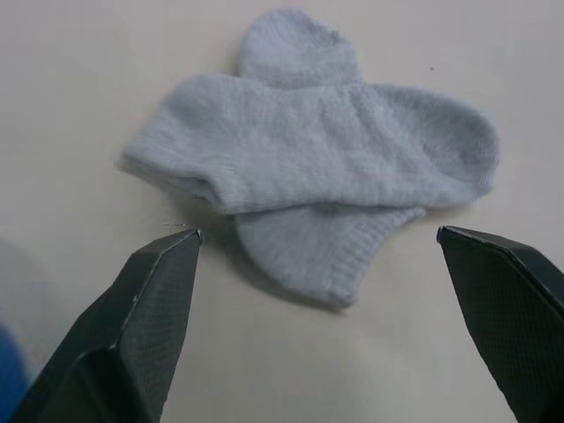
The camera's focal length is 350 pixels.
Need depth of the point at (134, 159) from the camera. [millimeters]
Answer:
Somewhere near 148mm.
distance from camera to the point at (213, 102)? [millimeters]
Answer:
I'd estimate 170mm.
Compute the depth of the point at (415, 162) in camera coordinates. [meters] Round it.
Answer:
The point at (415, 162) sits about 0.18m away.
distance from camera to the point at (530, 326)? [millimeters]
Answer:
It's 64mm away.
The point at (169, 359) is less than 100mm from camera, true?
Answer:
Yes.
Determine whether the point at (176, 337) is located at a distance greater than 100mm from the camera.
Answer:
No.
